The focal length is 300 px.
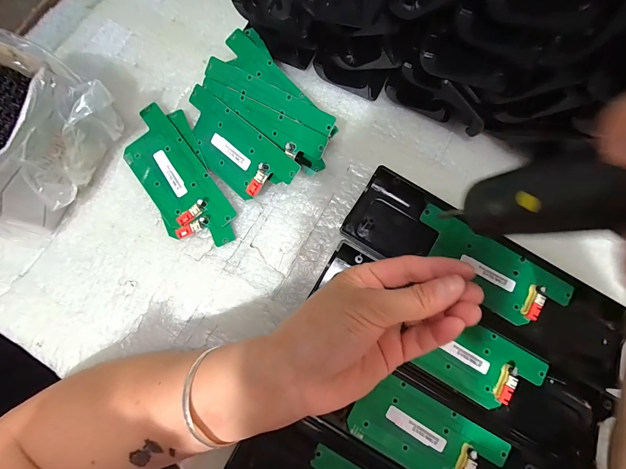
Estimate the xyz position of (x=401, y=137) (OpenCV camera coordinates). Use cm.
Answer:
(8.6, -9.4, 29.5)

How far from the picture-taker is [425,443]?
23.3cm

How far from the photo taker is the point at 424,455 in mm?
233

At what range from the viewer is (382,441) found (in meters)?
0.233

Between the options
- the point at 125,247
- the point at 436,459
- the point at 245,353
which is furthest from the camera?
the point at 125,247

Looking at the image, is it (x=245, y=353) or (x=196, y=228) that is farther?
(x=196, y=228)

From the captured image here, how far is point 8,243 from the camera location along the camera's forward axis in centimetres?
27.2

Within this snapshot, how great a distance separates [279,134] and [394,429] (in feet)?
0.834

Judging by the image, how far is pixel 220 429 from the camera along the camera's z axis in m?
0.176

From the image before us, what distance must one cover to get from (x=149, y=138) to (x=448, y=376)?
13.17 inches

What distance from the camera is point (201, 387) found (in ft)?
0.576

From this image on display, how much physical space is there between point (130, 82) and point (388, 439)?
15.63 inches

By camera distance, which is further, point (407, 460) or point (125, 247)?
point (125, 247)

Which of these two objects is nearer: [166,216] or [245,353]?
[245,353]

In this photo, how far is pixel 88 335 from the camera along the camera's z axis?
0.842 ft

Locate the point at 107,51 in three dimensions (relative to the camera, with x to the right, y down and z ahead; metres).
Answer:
(-0.210, -0.187, 0.311)

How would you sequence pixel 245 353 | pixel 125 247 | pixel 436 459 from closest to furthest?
pixel 245 353, pixel 436 459, pixel 125 247

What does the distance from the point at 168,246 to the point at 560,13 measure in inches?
12.89

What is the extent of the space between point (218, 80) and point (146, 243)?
16.4cm

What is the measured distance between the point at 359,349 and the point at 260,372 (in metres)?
0.055

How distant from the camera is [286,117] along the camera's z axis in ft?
0.836

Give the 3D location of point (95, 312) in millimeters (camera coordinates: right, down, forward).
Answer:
(-186, 67, 260)

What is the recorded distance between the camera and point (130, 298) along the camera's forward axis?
265 millimetres
